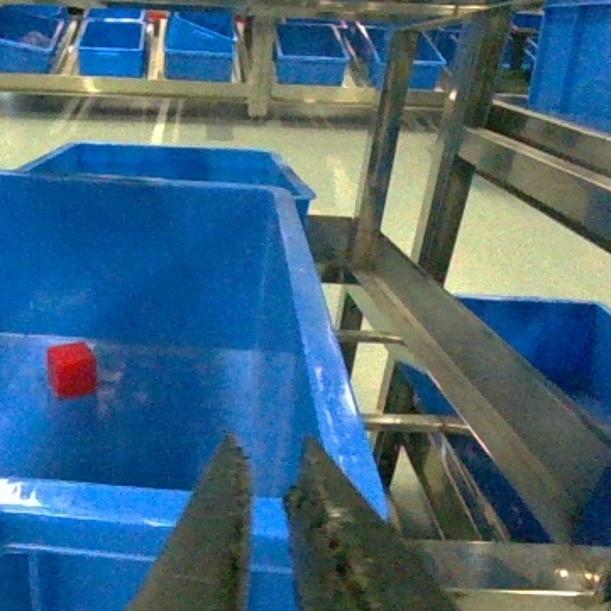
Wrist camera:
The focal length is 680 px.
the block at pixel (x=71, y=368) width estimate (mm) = 42
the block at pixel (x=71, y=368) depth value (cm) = 58.2
